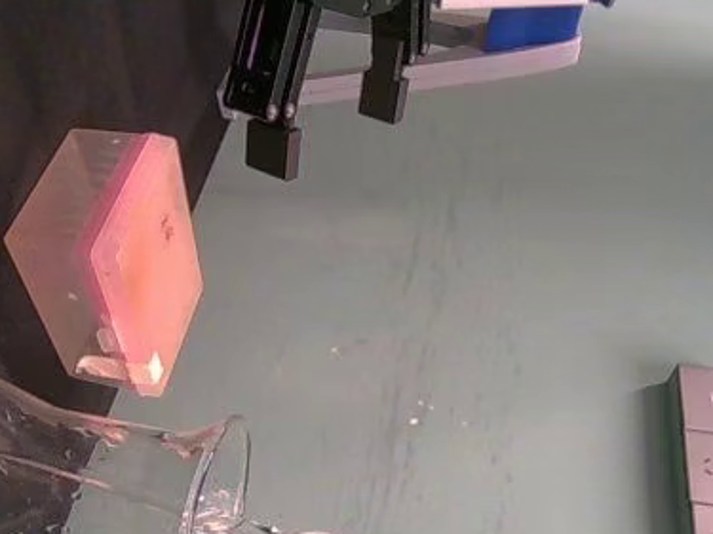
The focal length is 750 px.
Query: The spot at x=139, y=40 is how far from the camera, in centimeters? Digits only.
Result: 42.8
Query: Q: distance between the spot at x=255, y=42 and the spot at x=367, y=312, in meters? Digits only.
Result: 0.703
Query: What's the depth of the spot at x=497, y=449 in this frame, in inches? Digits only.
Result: 32.5
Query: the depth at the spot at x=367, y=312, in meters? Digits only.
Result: 0.930
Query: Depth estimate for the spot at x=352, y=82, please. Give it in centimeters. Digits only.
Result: 57.9
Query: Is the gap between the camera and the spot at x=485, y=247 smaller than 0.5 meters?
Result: no
